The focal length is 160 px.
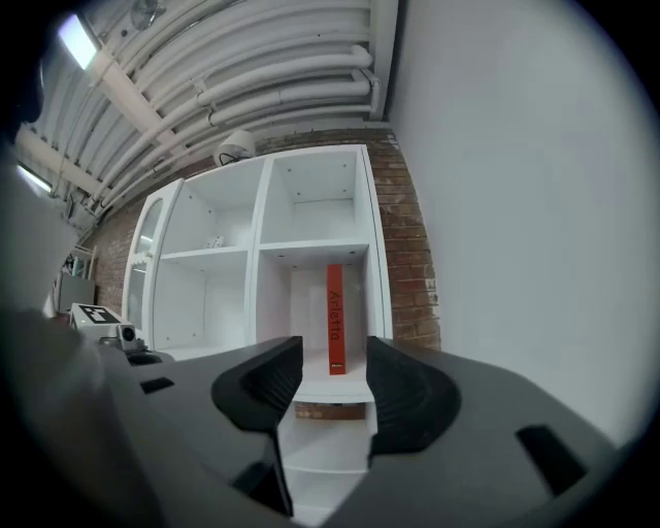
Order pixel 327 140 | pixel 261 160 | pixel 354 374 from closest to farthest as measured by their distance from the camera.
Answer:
pixel 354 374
pixel 261 160
pixel 327 140

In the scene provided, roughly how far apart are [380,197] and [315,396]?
2.544ft

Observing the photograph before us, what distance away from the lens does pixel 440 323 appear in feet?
1.78

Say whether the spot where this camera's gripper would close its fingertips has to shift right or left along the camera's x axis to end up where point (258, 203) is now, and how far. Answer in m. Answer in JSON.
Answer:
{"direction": "left", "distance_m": 0.186}

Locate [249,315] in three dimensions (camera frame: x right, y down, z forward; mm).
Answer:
(-180, 114, 305)

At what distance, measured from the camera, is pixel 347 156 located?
0.42 metres

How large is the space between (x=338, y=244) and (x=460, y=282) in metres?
0.44

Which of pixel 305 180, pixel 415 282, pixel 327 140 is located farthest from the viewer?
pixel 327 140

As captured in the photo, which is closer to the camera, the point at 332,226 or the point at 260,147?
the point at 332,226

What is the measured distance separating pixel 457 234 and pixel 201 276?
1005 millimetres

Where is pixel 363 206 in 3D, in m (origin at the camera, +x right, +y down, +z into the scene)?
(0.080, -0.142, 0.382)

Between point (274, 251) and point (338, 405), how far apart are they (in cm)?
61.7

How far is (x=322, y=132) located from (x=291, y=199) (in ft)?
2.15

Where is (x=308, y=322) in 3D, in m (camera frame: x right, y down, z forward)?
(-0.083, 0.213, 0.530)

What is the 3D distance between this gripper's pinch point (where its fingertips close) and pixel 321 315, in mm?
448

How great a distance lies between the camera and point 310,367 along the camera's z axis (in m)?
0.34

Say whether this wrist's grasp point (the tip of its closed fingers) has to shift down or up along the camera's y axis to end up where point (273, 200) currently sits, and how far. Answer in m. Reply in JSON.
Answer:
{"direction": "up", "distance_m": 0.236}

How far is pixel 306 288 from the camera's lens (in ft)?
1.83

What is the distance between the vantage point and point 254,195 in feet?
1.90

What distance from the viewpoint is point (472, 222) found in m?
0.37

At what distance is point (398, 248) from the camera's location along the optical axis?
637mm

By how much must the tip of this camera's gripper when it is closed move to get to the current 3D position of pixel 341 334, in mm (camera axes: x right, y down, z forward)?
(28, 107, 219)

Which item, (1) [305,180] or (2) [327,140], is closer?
(1) [305,180]

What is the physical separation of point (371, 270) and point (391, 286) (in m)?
0.33

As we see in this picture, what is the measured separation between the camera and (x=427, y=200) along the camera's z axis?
0.60 metres

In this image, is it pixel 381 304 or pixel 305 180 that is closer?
pixel 381 304

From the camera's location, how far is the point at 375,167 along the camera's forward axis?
2.439 feet
